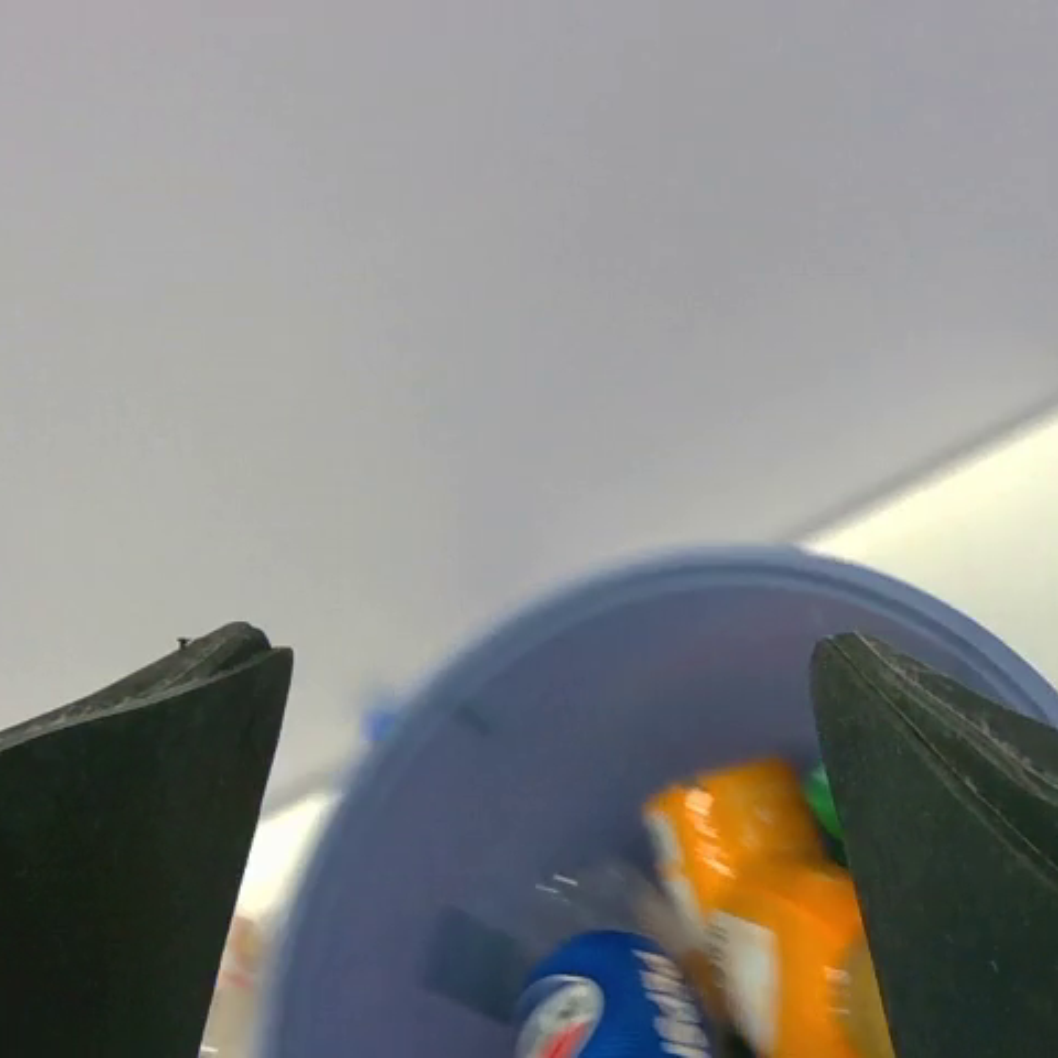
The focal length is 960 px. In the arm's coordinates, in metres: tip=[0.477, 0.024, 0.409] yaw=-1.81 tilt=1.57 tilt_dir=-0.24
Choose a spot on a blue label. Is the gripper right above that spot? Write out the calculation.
Blue label: at (607, 1003)
Where the gripper would land: (826, 941)
Offset right in the image: about -0.080 m
Offset up in the image: about -0.002 m
Image right, in the arm's axes = (cos(yaw), sin(yaw)) = (cos(-1.81), sin(-1.81)) = (-0.237, -0.972)
Image up, in the arm's axes = (-sin(yaw), cos(yaw)) = (0.972, -0.237)
Move = offset right * image right + offset up * image up = -0.080 * (-0.237, -0.972) + (-0.002) * (0.972, -0.237) = (0.017, 0.078) m
Goal = tip + move = (0.477, 0.024) + (0.017, 0.078) = (0.494, 0.102) m
Distance to move = sqrt(0.017^2 + 0.078^2) = 0.080 m
Lined up (within 0.02 m)? 0.080 >= 0.02, so no
